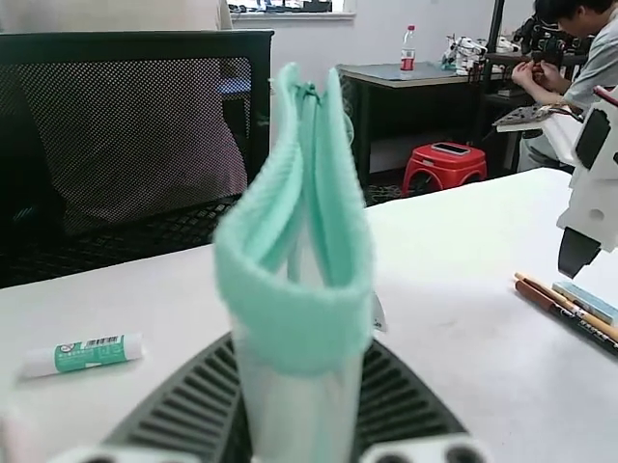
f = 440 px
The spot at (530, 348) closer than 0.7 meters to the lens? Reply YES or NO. YES
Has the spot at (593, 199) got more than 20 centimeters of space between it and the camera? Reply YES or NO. YES
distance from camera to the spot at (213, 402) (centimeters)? Roughly 11.6 centimeters.
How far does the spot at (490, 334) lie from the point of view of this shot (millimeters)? Its depth is about 375 millimeters.
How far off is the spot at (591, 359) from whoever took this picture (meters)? Looks like 0.347 meters.
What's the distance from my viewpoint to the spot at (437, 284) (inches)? Estimated at 17.4 inches.
